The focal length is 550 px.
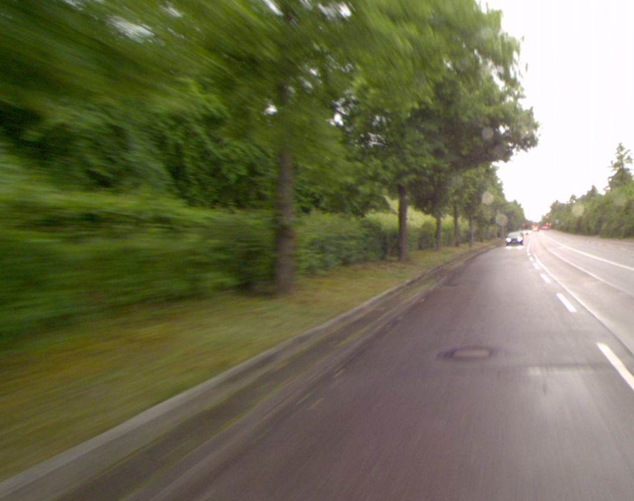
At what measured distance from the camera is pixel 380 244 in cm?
1865

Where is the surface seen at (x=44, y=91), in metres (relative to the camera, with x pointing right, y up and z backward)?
(-1.45, 0.93, -3.90)

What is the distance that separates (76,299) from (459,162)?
44.7 ft

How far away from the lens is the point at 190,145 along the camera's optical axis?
1927 centimetres

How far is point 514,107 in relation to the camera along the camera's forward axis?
16.0m

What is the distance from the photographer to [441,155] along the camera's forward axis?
18.0 metres

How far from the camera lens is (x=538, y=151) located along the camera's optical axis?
17.2m

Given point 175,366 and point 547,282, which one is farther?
point 547,282

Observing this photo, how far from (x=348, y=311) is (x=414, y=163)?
27.6 feet

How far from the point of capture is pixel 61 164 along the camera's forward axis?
15.9m

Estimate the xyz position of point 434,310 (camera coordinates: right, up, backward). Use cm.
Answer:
(253, -129, -1171)

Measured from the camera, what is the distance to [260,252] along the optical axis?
9.96 metres

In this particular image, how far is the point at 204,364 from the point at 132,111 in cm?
300

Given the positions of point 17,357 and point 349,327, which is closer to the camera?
point 17,357

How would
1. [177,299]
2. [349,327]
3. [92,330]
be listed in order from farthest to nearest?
[349,327] > [177,299] > [92,330]

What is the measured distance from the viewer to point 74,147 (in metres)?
14.8

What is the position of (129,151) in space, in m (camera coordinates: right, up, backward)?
(-4.15, 2.43, -15.84)

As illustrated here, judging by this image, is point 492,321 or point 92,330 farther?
point 492,321

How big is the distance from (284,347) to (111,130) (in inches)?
148

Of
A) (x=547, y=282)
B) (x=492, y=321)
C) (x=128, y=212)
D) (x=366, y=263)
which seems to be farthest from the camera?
(x=366, y=263)

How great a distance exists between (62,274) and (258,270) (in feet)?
12.8

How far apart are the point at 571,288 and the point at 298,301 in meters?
7.81

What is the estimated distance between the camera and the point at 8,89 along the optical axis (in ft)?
12.0
